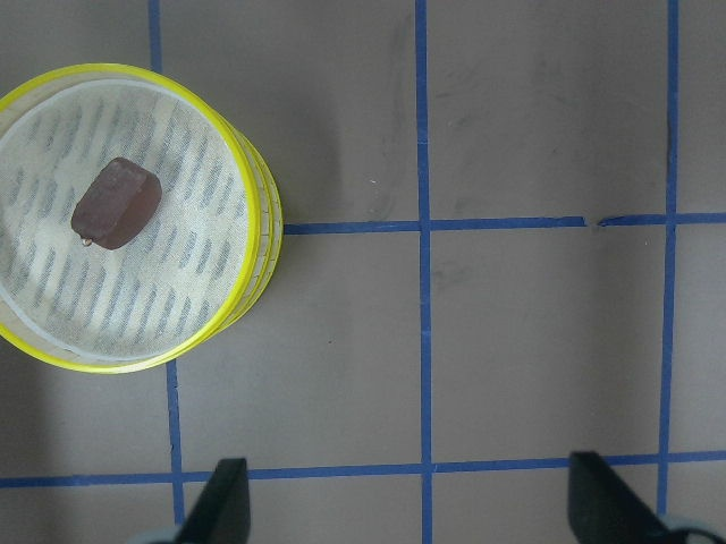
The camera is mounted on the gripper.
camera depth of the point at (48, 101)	15.0 in
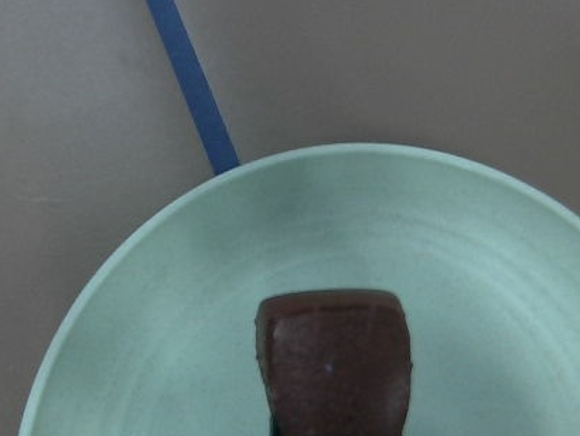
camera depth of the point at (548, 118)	9.5 in
